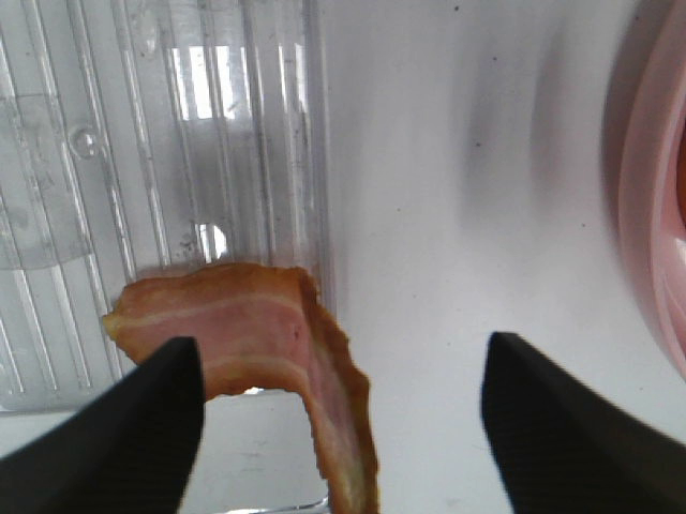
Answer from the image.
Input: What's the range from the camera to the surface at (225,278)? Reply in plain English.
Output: The distance from the camera to the surface at (225,278) is 6.6 inches.
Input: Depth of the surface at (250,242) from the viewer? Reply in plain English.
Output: The surface at (250,242) is at a depth of 6.6 inches.
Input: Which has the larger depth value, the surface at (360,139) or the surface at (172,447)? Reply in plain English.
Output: Depth comparison of the surface at (360,139) and the surface at (172,447): the farther is the surface at (360,139).
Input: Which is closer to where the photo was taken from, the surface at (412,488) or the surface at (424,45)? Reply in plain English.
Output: Of the surface at (412,488) and the surface at (424,45), the camera is closer to the surface at (424,45).
